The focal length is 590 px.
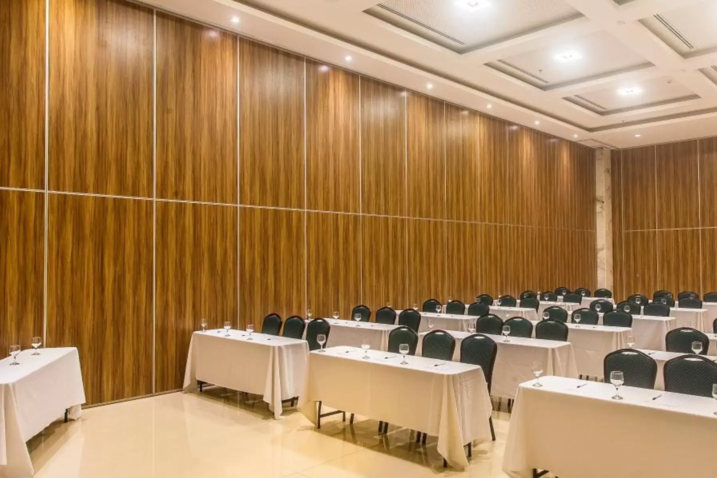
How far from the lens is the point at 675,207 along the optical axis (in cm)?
1565

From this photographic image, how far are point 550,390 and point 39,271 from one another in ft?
19.3

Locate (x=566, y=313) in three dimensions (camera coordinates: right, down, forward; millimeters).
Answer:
(3693, 1313, 10032)

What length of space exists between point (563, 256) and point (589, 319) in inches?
289

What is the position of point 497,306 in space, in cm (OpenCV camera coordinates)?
(260, 125, 1068)

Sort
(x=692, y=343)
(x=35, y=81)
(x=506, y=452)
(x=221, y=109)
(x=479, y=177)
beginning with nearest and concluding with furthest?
(x=506, y=452)
(x=692, y=343)
(x=35, y=81)
(x=221, y=109)
(x=479, y=177)

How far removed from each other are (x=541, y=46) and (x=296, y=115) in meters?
4.23

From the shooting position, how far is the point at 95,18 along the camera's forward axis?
777cm

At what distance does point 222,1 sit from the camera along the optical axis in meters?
7.96

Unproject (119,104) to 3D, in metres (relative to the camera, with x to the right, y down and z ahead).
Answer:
(-2.94, -1.69, 7.89)

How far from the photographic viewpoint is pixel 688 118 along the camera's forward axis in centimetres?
1327

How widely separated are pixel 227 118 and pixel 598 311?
631cm

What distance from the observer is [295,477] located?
187 inches

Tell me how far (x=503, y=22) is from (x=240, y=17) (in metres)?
3.88

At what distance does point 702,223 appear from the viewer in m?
15.1

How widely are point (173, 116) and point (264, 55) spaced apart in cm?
190

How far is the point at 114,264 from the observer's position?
305 inches

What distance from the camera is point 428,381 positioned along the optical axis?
4.89 m

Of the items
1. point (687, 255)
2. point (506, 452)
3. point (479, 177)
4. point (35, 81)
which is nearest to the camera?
point (506, 452)

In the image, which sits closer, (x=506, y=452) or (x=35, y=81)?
(x=506, y=452)

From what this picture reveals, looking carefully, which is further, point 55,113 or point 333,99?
point 333,99

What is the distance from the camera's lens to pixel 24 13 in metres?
7.25

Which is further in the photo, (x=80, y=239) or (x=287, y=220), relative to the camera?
(x=287, y=220)
